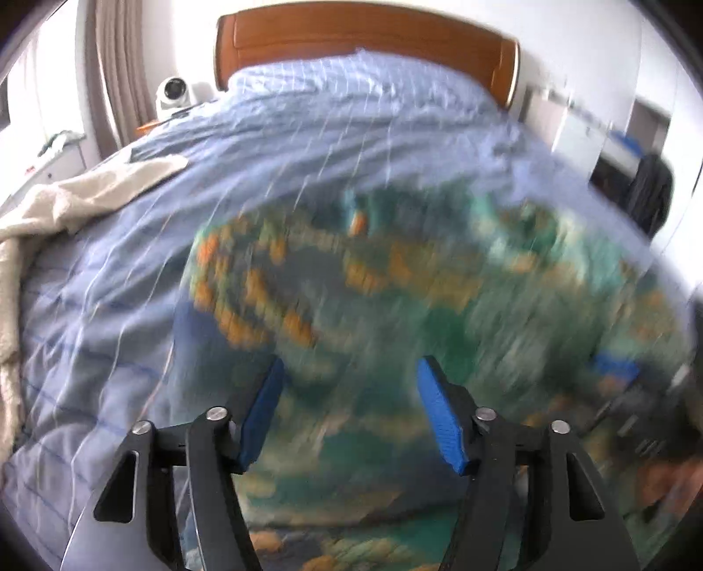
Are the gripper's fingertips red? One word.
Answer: Blue
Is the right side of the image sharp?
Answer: No, it's blurry.
What's the straight distance from the spot near [395, 286] over to the surface at [214, 139]?
Answer: 19.8 inches.
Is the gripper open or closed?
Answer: It's open.
